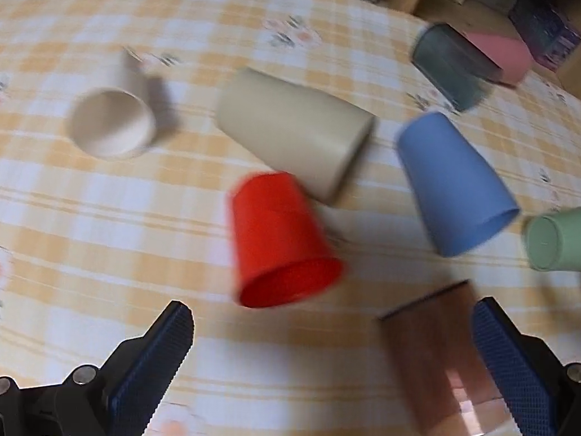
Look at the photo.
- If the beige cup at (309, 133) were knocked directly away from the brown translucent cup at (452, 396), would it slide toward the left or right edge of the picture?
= left
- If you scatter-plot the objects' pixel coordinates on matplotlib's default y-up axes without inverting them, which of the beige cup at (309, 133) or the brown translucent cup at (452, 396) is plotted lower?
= the beige cup
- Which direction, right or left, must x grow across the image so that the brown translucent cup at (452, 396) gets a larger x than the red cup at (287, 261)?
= right
